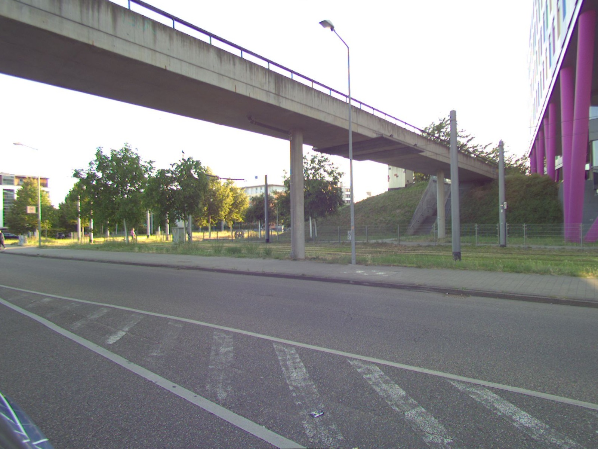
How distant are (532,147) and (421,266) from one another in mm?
48652

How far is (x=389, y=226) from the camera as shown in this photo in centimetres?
3895

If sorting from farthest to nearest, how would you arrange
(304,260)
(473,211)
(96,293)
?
(473,211)
(304,260)
(96,293)

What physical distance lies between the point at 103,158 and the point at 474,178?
110ft

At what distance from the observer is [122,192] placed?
2872 centimetres

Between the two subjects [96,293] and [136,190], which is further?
[136,190]

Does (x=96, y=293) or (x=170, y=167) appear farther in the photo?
(x=170, y=167)

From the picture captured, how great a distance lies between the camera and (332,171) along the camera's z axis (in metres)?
33.9

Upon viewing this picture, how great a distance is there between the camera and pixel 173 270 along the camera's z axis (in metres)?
14.7

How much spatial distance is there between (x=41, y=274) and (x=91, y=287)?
196 inches

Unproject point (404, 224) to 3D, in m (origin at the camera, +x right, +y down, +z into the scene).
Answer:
(10.94, 0.00, 38.44)

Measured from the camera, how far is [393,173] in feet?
154

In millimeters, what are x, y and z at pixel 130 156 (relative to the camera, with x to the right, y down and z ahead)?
(-13468, -5327, 30157)

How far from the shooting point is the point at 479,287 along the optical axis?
8.90 meters

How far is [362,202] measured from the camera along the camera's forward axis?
151 feet

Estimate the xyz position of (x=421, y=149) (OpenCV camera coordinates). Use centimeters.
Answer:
(752, -448, 2275)

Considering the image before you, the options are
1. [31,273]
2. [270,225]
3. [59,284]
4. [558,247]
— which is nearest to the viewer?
[59,284]

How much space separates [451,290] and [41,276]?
12737 mm

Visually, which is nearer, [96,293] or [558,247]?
[96,293]

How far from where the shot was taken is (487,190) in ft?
122

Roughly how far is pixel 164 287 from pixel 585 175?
24510 millimetres

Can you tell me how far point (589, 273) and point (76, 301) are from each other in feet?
42.5

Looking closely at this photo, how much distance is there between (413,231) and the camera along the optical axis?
38723 millimetres
